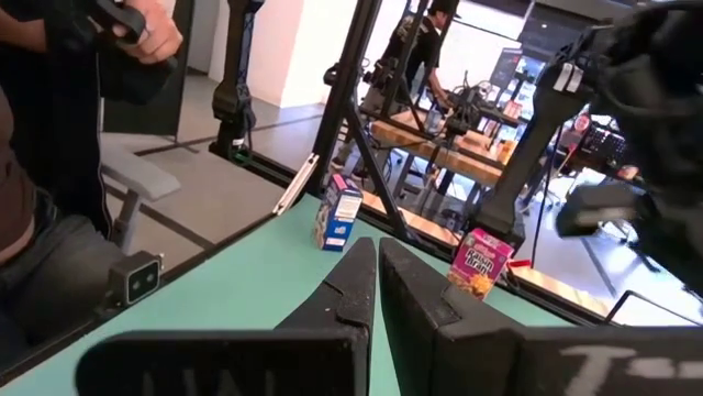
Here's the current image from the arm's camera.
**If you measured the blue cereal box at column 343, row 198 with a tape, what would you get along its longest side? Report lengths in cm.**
Looks like 13.0 centimeters.

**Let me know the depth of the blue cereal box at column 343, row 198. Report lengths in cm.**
59.6 centimeters from the camera.

